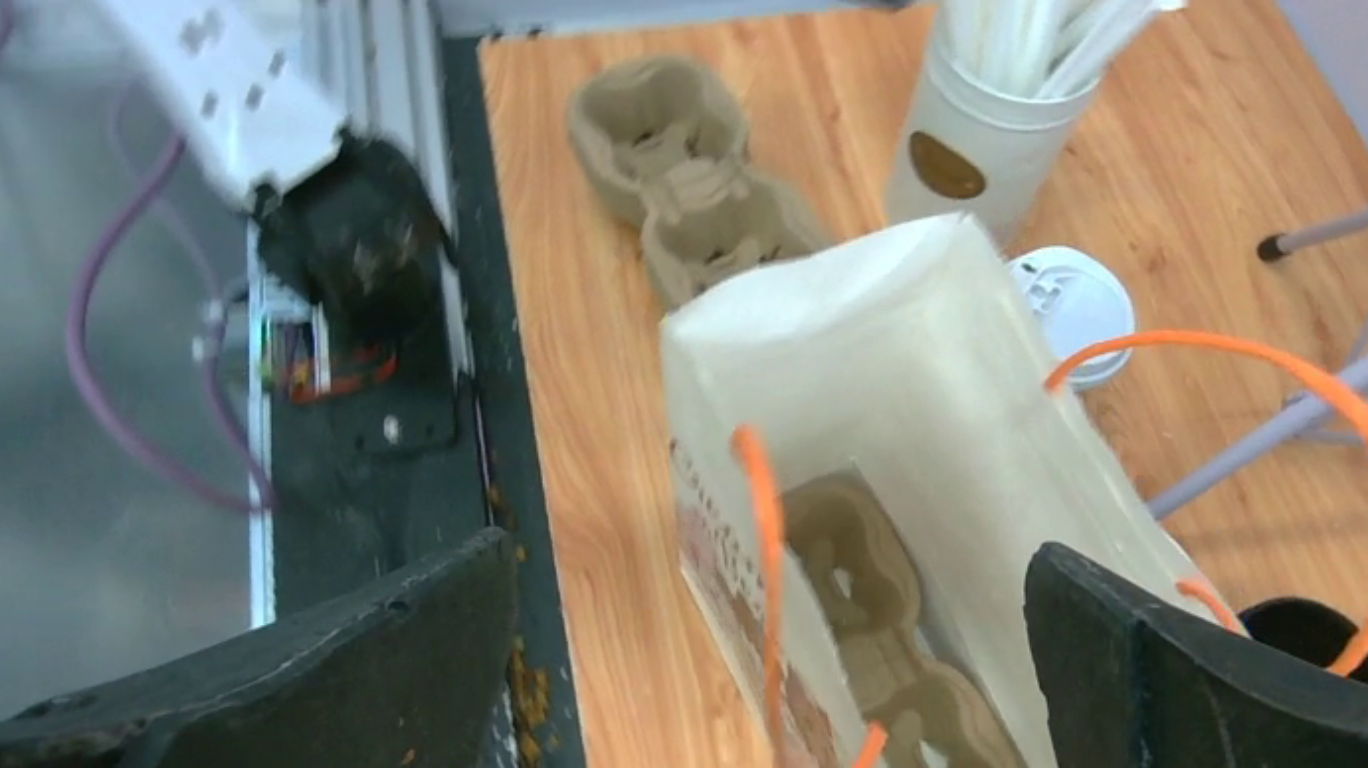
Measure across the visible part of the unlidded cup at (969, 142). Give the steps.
Actual size ≈ 9.6 cm
Opposite edges: (908, 119), (1049, 172)
Size in pixels = sqrt((1049 - 908)^2 + (172 - 119)^2) = 151 px
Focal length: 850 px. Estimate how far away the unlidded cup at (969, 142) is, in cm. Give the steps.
Distance from the camera = focal length * actual size / size in pixels = 850 * 9.6 / 151 = 54.0 cm
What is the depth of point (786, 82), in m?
0.669
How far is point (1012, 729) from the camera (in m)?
0.437
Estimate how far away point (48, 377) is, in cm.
50.4
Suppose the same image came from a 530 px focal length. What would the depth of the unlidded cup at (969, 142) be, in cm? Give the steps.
Distance from the camera = focal length * actual size / size in pixels = 530 * 9.6 / 151 = 33.7 cm
